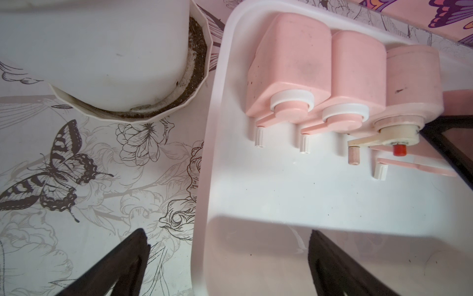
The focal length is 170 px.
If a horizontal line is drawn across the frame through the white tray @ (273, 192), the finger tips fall below it.
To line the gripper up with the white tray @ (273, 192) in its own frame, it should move 50 mm right and 40 mm down.
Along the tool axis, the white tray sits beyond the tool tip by 80 mm.
